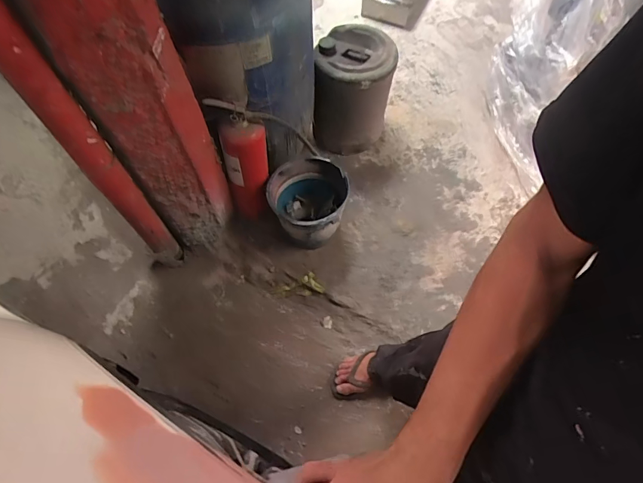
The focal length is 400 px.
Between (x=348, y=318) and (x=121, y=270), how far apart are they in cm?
77.4

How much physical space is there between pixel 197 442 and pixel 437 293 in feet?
3.352

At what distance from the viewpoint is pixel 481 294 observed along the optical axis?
1.233 ft

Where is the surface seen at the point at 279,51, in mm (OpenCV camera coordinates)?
(-106, -486, 1021)

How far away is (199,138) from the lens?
99.8 cm

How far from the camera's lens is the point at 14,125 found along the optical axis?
1349 millimetres

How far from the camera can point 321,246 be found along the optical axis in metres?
1.396

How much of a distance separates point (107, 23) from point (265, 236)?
836 mm

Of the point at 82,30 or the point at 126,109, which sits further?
the point at 126,109

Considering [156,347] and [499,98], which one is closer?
[156,347]

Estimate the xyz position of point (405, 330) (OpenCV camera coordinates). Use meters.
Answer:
(0.274, 0.290, 1.305)

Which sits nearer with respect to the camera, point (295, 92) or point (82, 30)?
point (82, 30)

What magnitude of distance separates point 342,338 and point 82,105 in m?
0.946

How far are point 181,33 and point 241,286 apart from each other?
76.0 cm

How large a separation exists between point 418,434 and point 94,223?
4.450 feet

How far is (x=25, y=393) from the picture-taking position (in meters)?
0.415

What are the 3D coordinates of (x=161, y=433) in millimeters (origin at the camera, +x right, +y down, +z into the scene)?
(-181, 217, 451)

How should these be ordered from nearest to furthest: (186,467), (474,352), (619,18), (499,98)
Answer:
(474,352) → (186,467) → (619,18) → (499,98)

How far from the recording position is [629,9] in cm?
115.5

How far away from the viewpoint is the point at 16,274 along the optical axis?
1280 millimetres

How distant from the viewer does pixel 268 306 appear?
1.328 meters

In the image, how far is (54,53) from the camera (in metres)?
0.669

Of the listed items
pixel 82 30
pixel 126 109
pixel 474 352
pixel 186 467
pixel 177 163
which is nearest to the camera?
pixel 474 352
